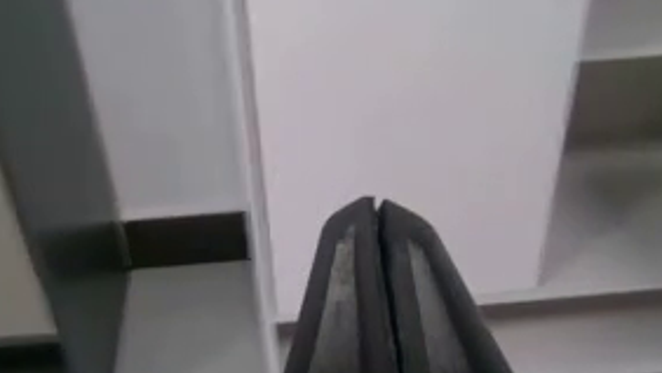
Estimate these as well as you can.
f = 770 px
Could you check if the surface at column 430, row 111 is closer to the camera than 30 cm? No.
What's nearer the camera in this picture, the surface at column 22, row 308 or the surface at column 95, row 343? The surface at column 22, row 308 is closest.
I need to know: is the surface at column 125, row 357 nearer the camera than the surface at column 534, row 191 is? No.
